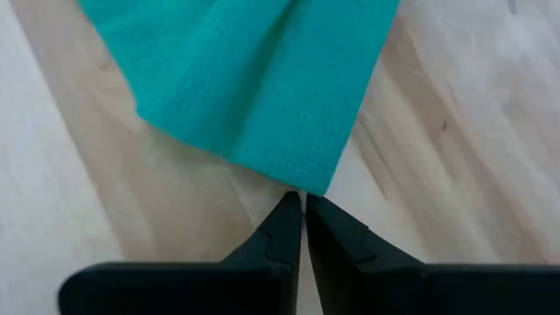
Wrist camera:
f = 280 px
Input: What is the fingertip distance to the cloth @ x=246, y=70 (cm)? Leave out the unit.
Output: 5.7
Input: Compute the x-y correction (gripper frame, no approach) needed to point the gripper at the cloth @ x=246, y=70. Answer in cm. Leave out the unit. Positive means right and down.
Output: -2.3, -4.8
